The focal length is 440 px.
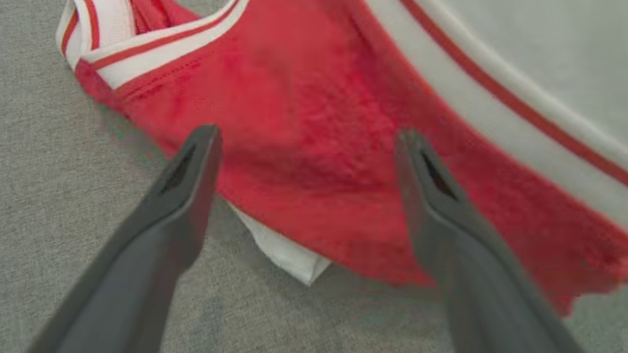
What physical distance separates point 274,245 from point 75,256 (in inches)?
3.26

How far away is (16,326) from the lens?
167 millimetres

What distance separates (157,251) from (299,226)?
0.09 meters

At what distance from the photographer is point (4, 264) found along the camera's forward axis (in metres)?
0.17

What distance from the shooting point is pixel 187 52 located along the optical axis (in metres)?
0.17

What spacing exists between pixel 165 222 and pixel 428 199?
0.05 meters

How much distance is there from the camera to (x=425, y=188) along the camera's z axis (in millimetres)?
86

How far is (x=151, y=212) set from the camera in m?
0.08

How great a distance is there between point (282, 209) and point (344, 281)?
0.176 ft

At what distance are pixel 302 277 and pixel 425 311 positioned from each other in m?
0.06

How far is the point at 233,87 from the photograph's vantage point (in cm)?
16.5

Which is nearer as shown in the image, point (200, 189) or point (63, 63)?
point (200, 189)

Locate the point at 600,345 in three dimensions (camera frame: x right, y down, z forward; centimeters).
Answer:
(13.3, 7.8, 21.8)

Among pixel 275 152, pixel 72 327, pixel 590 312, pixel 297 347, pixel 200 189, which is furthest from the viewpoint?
pixel 590 312

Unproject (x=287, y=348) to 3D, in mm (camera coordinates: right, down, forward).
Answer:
(-11, 69, 185)

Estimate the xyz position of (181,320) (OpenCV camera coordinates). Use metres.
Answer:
(-0.053, 0.057, 0.180)

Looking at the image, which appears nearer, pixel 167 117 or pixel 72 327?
pixel 72 327

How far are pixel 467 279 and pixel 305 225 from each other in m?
0.10

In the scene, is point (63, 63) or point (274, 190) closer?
point (274, 190)

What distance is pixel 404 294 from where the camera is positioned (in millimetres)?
202

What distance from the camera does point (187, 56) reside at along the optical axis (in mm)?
173

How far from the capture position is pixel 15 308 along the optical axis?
0.17 m

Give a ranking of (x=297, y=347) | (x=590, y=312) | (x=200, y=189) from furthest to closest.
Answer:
(x=590, y=312)
(x=297, y=347)
(x=200, y=189)
